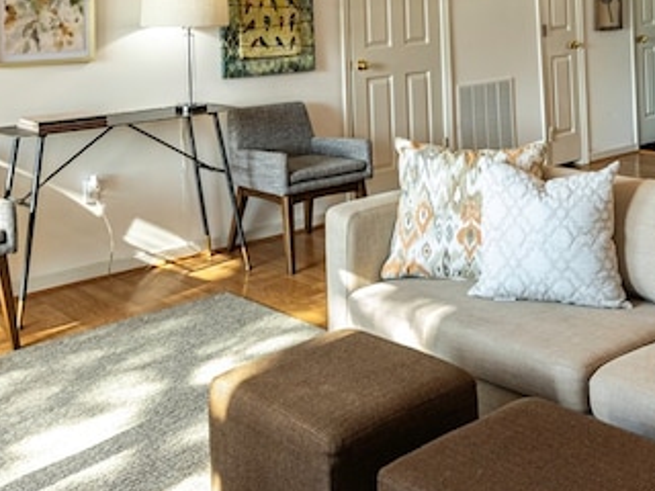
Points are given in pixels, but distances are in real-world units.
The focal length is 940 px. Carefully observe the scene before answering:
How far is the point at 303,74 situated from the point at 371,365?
3.64m

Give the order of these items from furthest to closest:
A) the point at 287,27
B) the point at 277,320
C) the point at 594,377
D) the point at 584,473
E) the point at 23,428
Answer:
1. the point at 287,27
2. the point at 277,320
3. the point at 23,428
4. the point at 594,377
5. the point at 584,473

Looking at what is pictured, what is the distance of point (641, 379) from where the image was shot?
2211 mm

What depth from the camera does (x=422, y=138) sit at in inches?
248

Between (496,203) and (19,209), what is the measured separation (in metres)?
2.79

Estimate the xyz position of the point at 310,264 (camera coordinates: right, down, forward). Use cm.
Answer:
(-9, 10, 498)

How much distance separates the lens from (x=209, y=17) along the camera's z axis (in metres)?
4.71

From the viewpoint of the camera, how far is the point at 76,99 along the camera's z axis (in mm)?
4778

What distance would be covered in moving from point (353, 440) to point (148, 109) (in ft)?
11.1

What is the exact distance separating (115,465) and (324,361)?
3.01 feet

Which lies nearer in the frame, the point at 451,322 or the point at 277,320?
the point at 451,322

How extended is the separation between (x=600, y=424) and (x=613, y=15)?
6.10 metres

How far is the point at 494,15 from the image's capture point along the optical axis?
6.61 meters

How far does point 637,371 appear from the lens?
2.25 metres

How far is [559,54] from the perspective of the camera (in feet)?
23.2

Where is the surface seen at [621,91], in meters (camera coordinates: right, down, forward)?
(2.38, -1.25, 7.48)

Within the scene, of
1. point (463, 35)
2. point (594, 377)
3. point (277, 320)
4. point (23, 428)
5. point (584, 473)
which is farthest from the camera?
point (463, 35)

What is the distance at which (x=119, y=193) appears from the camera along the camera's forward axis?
4988 mm

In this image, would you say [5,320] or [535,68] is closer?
[5,320]

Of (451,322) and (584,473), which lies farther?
(451,322)

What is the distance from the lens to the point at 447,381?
214 cm

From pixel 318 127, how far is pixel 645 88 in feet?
11.0

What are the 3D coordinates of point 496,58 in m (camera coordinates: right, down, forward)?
(1.21, -1.35, 6.65)
